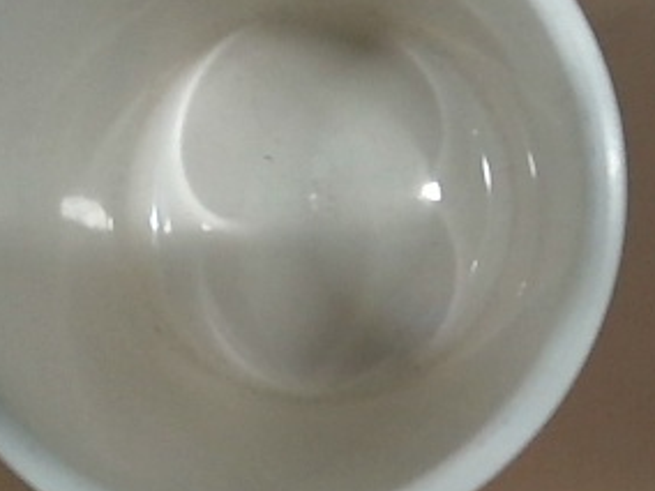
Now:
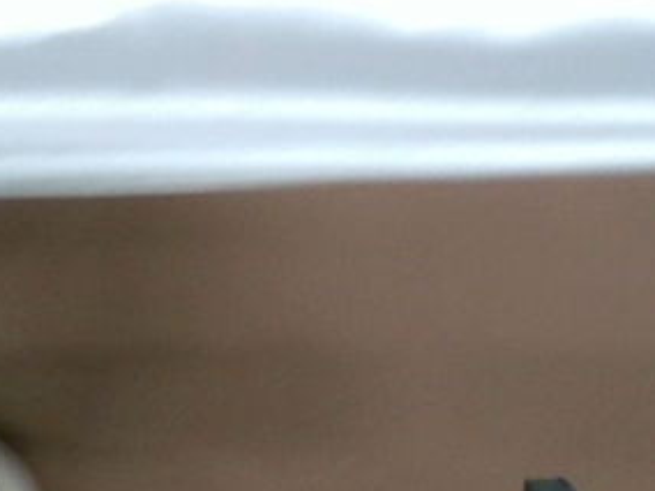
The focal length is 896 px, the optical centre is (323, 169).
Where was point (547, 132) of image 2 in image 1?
out of view
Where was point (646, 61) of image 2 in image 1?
out of view
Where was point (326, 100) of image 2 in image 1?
out of view
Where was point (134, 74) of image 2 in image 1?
out of view
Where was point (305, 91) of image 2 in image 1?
out of view
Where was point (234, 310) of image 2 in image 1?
out of view
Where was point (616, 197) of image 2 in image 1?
out of view
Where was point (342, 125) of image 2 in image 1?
out of view
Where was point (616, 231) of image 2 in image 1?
out of view
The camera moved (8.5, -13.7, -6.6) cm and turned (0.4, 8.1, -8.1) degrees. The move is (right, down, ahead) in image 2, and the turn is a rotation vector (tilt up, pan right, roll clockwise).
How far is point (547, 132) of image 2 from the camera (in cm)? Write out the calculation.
Match in image 1: out of view, so can't triangulate
Depth by eye ≈ 31.1 cm
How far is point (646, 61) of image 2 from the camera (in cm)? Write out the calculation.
Match in image 1: out of view, so can't triangulate
Depth by eye ≈ 30.8 cm
